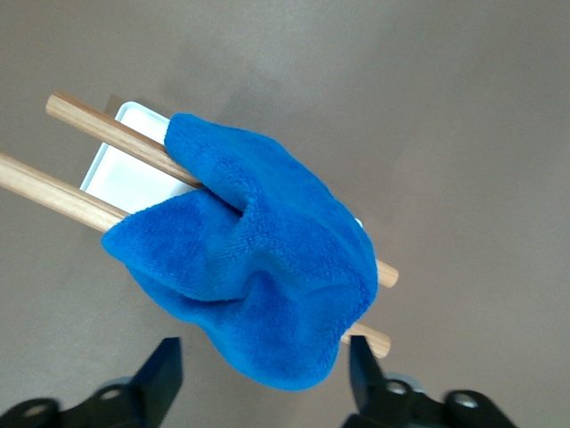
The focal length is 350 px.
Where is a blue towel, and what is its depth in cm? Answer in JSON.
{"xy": [256, 258], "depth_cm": 15.1}
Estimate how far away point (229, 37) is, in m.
0.303
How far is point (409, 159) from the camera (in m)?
0.340
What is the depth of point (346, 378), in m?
0.350
